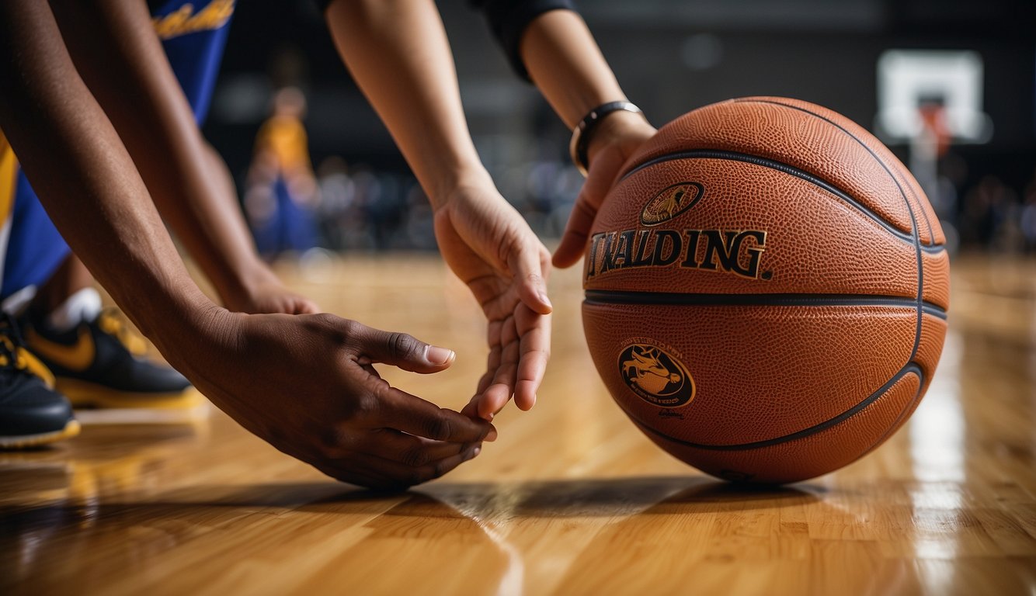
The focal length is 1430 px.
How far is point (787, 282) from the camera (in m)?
0.978
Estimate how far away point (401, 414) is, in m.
0.942
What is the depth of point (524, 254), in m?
1.011
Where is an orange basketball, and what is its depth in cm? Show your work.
Position in the image: (766, 290)
Endpoints: (747, 101), (784, 479)
Span in pixels = √((784 - 747)² + (479 - 101)²) = 380 px
Actual span ≈ 26.7 cm
Depth = focal length · actual span / span in pixels = 1430 · 26.7 / 380 = 100.5 cm
